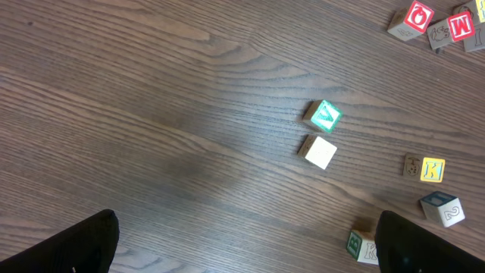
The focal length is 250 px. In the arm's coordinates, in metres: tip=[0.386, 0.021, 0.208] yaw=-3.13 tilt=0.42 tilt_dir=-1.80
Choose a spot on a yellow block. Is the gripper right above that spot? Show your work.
Yellow block: at (433, 164)
Going straight down, the gripper lands at: (223, 155)
Gap right in the picture ≈ 0.259 m
Gap up in the picture ≈ -0.008 m
Picture right, in the arm's axes = (cos(yaw), sin(yaw)) = (cos(-3.13), sin(-3.13)) = (-1.000, -0.012)
Picture up, in the arm's axes = (-sin(yaw), cos(yaw)) = (0.012, -1.000)
Move = gap right · picture right + gap up · picture up = 0.259 · (-1.000, -0.012) + (-0.008) · (0.012, -1.000) = (-0.259, 0.005) m
Goal = tip + move = (0.386, 0.021) + (-0.259, 0.005) = (0.127, 0.026) m
Distance to move = √((-0.259)² + 0.005²) = 0.259 m
Lined up (within 0.02 m)? 0.259 ≥ 0.02, so no
